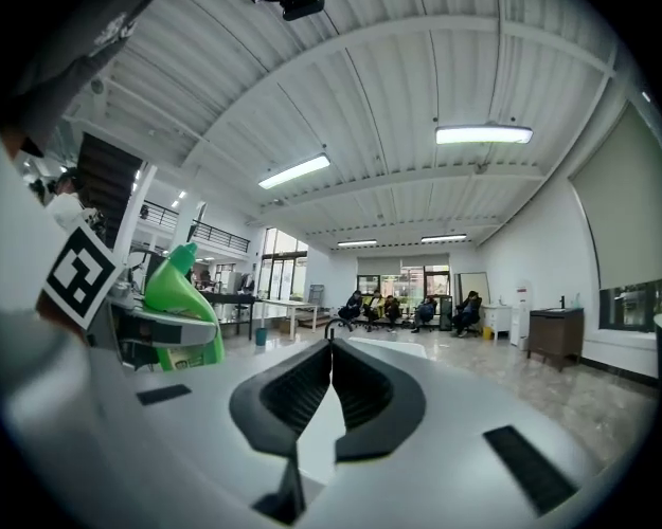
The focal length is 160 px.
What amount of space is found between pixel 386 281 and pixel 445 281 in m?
2.028

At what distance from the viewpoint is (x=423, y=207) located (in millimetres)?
3230

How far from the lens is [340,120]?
5.044ft

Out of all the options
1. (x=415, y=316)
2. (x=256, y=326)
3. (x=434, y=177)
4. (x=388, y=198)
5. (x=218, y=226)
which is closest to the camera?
(x=434, y=177)

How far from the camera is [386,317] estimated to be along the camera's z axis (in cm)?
534.4

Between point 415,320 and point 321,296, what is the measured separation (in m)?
3.390

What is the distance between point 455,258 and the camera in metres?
4.506

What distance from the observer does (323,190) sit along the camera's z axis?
9.501 ft

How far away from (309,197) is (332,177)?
0.642m

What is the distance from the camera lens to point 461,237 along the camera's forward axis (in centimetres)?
357.0

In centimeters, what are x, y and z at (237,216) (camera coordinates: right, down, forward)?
(-377.9, -195.1, 578.5)

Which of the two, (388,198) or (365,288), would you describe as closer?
(388,198)

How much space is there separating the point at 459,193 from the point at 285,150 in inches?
127.87

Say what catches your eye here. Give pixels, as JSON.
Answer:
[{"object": "bottle", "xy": [181, 303]}]

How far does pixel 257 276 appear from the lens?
5.963 m

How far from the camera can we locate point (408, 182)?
2240 millimetres

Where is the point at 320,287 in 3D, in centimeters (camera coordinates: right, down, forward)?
(-39.7, 85.8, 594.2)

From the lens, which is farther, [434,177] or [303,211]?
[303,211]
